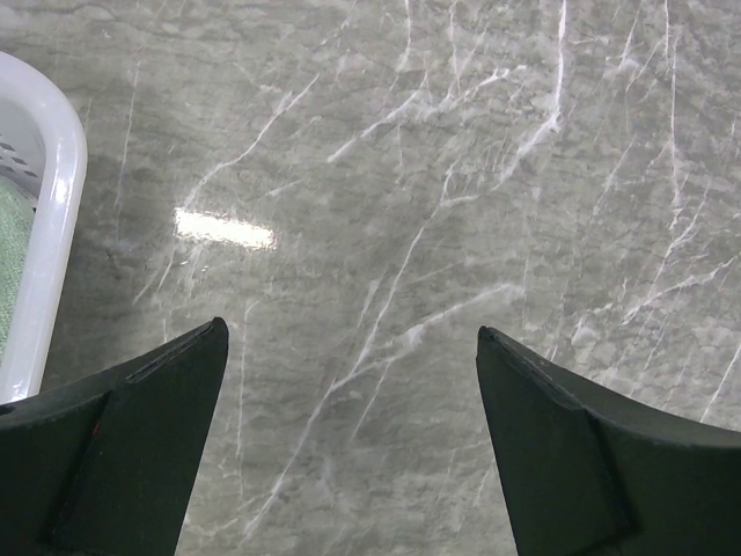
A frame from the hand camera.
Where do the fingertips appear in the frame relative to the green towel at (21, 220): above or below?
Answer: below
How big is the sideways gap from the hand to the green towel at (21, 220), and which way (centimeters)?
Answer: 16.2 centimeters left
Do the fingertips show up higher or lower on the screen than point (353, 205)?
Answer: lower
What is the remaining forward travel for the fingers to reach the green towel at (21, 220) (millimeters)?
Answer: approx. 75 millimeters
